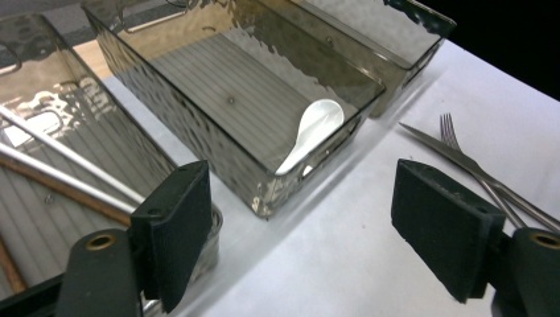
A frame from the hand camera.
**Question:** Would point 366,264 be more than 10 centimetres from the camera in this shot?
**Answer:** yes

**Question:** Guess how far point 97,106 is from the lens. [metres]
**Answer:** 0.287 metres, roughly.

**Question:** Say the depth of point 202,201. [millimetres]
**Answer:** Maybe 90 millimetres.

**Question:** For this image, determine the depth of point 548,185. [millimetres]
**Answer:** That's 335 millimetres.

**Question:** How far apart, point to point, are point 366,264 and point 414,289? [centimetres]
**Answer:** About 4.4 centimetres, straight-line.

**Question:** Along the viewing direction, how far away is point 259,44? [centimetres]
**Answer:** Roughly 35.4 centimetres.

